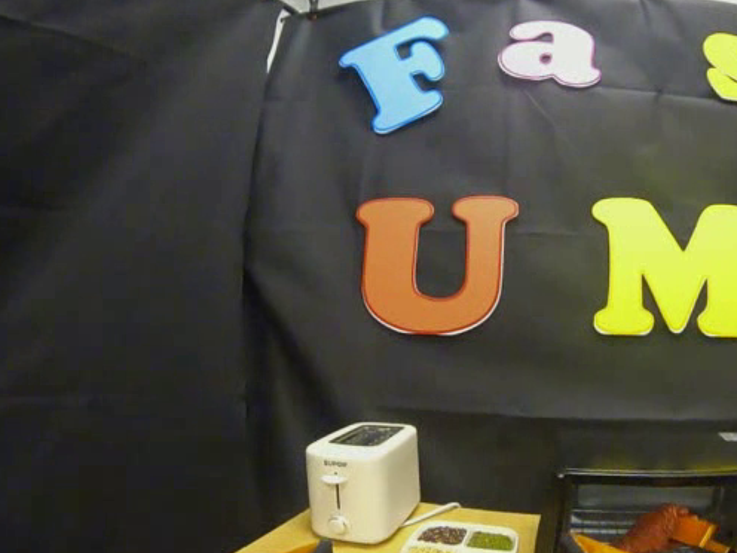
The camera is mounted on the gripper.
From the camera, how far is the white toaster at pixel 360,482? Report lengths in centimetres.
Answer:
approximately 55.7 centimetres
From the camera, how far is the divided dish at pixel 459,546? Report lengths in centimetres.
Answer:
approximately 52.0 centimetres
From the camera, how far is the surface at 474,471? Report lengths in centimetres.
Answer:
approximately 75.2 centimetres
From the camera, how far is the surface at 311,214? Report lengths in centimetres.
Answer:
approximately 95.4 centimetres
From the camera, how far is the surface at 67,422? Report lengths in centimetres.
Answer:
approximately 62.5 centimetres
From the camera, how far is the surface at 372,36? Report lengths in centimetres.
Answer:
approximately 105.3 centimetres
